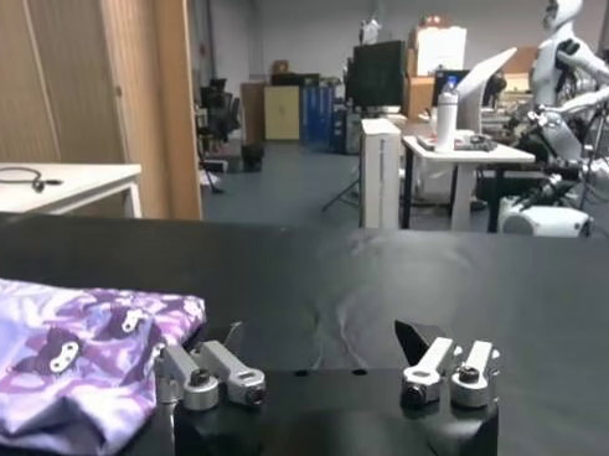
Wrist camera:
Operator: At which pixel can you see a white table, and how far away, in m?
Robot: column 52, row 185, 1.11 metres
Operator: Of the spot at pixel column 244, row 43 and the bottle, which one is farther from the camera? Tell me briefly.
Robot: I'd go with the spot at pixel column 244, row 43.
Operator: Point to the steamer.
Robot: I can't spot any steamer.
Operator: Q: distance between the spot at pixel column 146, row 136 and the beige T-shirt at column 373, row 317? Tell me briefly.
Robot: This photo doesn't show any beige T-shirt.
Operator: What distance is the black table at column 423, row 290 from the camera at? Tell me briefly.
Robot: Close to 0.50 metres.
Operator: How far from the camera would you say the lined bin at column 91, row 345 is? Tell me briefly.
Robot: This image doesn't seem to have a lined bin in it.
